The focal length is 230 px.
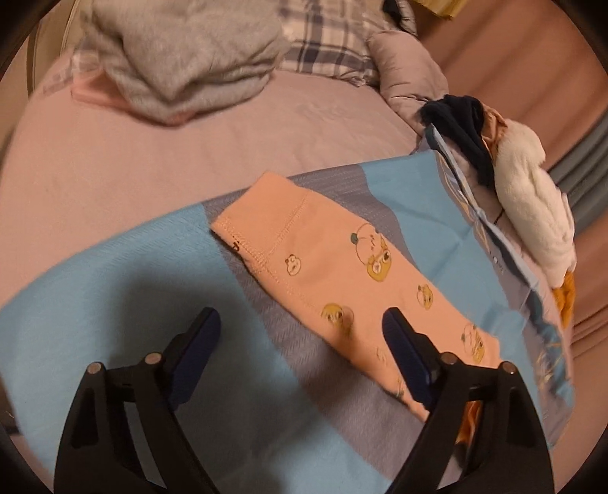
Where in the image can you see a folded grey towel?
(181, 64)

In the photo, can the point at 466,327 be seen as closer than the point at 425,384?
No

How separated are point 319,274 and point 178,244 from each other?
0.092m

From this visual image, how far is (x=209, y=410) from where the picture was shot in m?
0.090

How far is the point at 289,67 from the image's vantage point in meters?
0.347

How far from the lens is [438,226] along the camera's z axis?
281mm

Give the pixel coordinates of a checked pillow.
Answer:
[323, 42]

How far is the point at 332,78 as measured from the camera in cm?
43.4

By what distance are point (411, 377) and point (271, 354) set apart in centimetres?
7.6

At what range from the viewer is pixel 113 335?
0.082 m

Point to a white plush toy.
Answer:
(532, 212)

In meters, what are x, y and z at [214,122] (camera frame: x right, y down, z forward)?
(-0.090, -0.126, 0.195)

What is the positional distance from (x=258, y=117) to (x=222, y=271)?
19.2cm

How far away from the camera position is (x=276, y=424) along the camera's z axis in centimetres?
10.0

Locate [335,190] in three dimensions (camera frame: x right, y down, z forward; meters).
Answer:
(0.027, -0.053, 0.205)

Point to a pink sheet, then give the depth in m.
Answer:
(190, 160), 0.162 m

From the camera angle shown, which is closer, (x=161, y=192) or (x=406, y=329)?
(x=406, y=329)

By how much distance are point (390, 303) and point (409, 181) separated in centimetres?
18.5

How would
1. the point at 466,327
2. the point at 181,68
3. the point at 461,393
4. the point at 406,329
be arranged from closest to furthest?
1. the point at 461,393
2. the point at 406,329
3. the point at 181,68
4. the point at 466,327

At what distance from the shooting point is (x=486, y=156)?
1.300 feet

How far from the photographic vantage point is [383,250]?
194 millimetres
